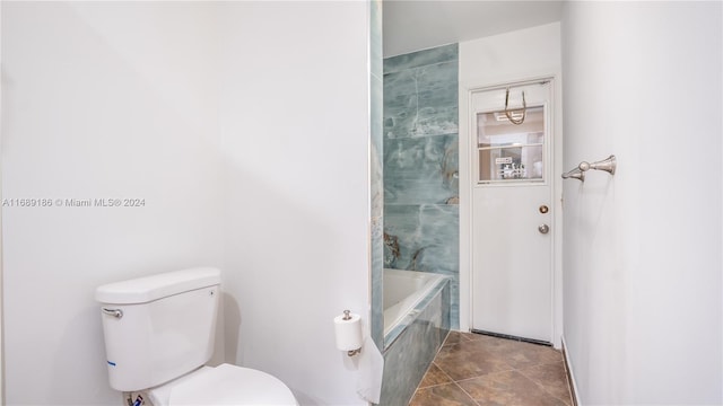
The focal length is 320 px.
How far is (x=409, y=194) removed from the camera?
9.23 ft

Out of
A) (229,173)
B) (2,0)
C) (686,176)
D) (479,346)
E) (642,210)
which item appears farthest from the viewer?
(479,346)

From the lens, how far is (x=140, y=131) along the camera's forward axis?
1366mm

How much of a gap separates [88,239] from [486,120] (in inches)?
102

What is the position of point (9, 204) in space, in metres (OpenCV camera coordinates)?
(-1.13, 0.01, 1.04)

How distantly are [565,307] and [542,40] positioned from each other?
6.22 ft

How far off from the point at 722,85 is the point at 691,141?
0.35 ft

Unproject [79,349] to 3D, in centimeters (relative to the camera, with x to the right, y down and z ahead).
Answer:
(-104, 54, 120)

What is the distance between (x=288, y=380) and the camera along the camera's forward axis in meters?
1.51

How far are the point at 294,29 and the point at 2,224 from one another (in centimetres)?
129

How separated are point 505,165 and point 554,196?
0.41 meters

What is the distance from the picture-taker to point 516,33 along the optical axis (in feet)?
7.98

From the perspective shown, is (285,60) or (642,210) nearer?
(642,210)

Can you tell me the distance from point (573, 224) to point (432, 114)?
4.58 feet

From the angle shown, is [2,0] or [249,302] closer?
[2,0]

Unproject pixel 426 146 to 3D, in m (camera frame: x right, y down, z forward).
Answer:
(0.54, -0.48, 2.72)

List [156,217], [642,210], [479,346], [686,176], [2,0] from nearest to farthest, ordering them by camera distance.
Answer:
[686,176], [642,210], [2,0], [156,217], [479,346]

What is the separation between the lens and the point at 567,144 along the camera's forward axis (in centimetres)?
198

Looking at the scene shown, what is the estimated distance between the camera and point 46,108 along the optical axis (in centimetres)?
111

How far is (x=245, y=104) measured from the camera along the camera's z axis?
63.8 inches

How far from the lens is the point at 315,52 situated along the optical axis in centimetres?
144

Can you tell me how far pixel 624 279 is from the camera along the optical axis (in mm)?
840

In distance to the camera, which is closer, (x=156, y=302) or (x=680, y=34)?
(x=680, y=34)
